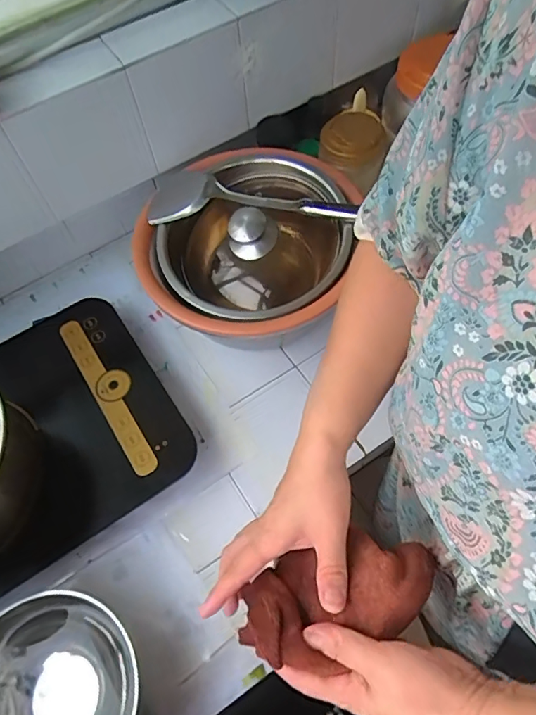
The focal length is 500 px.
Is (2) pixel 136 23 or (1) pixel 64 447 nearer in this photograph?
(2) pixel 136 23

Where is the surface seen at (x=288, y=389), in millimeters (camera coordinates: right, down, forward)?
(28, 43, 674)

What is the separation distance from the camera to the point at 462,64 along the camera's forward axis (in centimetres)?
25.4

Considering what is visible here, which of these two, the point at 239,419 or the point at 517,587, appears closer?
the point at 517,587

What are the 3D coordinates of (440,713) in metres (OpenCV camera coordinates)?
(0.102, 0.210, 0.295)

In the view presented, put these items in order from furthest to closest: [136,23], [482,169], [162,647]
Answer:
[136,23] → [162,647] → [482,169]

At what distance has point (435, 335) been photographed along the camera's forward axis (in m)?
0.297

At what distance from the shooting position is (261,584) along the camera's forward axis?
38.1 centimetres

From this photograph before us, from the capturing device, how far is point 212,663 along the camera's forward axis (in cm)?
51.4

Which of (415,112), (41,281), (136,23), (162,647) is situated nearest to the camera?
(415,112)

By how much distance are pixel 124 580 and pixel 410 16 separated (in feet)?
2.806

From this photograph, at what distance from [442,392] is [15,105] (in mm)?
526

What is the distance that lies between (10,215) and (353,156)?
17.73 inches

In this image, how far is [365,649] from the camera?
12.65 inches

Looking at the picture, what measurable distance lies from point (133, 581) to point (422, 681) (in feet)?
1.164

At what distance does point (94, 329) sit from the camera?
2.220ft

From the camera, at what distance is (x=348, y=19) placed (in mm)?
685

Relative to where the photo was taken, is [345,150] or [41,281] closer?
[345,150]

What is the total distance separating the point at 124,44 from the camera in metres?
0.587

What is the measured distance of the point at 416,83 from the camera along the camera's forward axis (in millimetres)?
679

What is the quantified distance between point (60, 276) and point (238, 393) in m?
0.354

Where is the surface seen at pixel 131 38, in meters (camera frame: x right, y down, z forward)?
(-0.161, -0.376, 0.590)

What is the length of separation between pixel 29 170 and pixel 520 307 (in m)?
0.586
